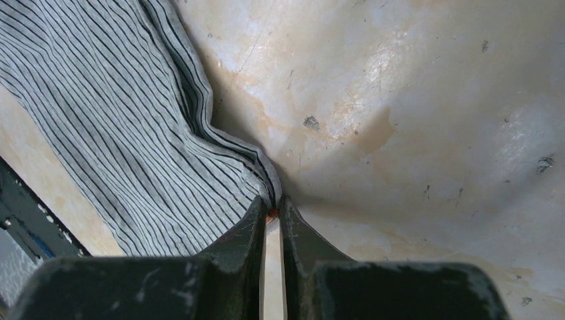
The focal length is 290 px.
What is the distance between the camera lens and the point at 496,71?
0.094 m

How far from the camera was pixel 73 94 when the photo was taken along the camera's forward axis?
0.204 metres

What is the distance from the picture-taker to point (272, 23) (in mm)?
125

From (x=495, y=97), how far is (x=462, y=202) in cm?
4.0

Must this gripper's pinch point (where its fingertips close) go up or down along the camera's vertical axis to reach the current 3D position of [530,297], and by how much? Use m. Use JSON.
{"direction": "down", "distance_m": 0.032}

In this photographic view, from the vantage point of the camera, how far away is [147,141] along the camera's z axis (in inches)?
7.12

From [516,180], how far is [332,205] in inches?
2.83

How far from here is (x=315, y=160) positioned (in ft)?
0.448

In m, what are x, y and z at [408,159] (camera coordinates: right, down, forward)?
(0.051, -0.001, 0.116)

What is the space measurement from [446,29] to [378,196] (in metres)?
0.068

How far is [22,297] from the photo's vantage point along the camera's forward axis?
0.103ft

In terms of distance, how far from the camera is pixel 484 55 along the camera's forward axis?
0.094m

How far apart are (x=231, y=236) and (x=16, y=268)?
518 mm

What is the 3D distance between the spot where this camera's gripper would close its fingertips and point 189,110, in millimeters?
67

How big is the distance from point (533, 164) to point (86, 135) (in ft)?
0.835

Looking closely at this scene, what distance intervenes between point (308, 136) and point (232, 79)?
0.048 meters

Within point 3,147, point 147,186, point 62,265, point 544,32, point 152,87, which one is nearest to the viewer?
point 62,265

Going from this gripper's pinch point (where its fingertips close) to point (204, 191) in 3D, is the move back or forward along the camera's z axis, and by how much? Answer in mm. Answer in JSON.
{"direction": "forward", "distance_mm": 21}

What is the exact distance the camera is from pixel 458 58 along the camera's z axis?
0.097m

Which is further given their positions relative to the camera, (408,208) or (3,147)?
(3,147)

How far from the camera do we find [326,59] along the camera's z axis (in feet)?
0.390

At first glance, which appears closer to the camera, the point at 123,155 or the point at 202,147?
the point at 202,147

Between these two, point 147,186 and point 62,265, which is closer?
point 62,265

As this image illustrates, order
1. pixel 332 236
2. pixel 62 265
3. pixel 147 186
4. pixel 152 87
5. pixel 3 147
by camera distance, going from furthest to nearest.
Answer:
pixel 3 147 → pixel 147 186 → pixel 152 87 → pixel 332 236 → pixel 62 265

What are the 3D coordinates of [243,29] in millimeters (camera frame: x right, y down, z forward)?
(-18, -61, 133)

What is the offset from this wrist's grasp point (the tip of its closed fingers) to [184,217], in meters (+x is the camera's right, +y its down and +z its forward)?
(-0.059, 0.015, 0.035)

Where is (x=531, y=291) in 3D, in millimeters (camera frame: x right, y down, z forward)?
(95, 49, 109)
